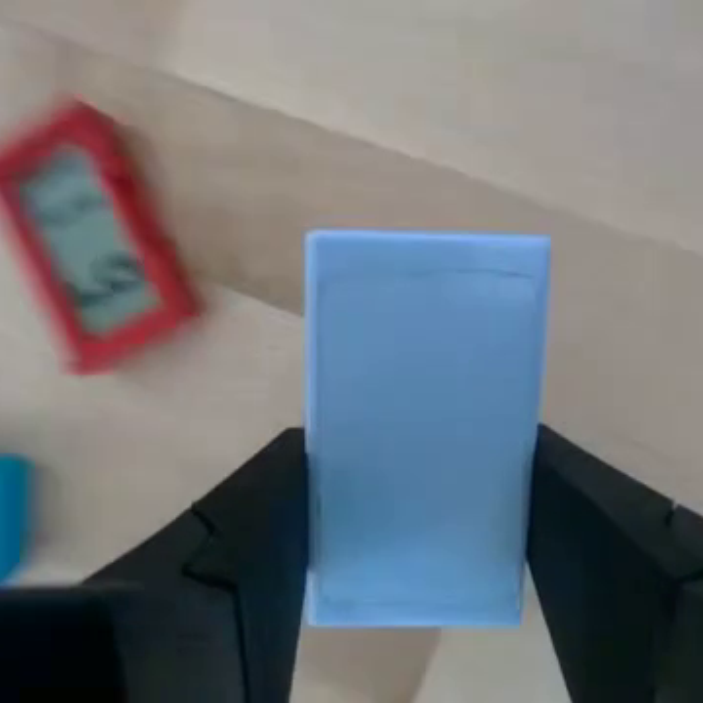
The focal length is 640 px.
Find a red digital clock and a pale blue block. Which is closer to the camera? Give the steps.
Red digital clock: at (61, 178), depth ≈ 16.4 cm
Pale blue block: at (426, 301), depth ≈ 8.8 cm
Comparison: 8.8 < 16.4
Closer to the camera: pale blue block
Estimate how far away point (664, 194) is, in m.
0.150
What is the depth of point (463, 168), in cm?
15.8
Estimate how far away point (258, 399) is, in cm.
17.1
